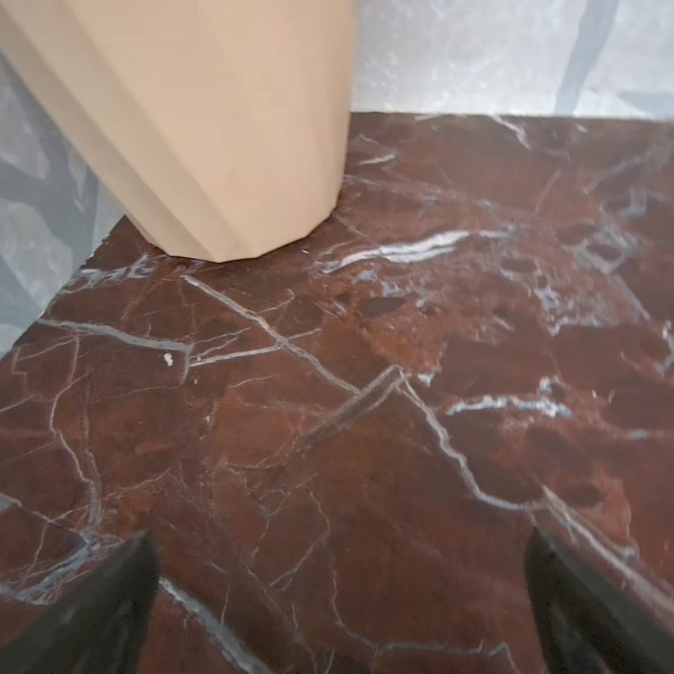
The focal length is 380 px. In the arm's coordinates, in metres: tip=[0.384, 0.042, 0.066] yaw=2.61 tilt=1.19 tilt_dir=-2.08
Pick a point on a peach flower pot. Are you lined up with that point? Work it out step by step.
Peach flower pot: at (212, 117)
Spot straight below the gripper: (348, 592)
Offset right in the picture ≈ -0.055 m
Offset up in the picture ≈ 0.157 m
Picture right, in the arm's axes = (cos(yaw), sin(yaw)) = (cos(2.61), sin(2.61)) = (-0.862, 0.507)
Picture up, in the arm's axes = (-sin(yaw), cos(yaw)) = (-0.507, -0.862)
Move = offset right × picture right + offset up × picture up = -0.055 × (-0.862, 0.507) + 0.157 × (-0.507, -0.862) = (-0.032, -0.163) m
Goal = tip + move = (0.384, 0.042) + (-0.032, -0.163) = (0.352, -0.121) m
Distance to move = √((-0.032)² + (-0.163)²) = 0.166 m
Lined up (within 0.02 m)? 0.166 ≥ 0.02, so no
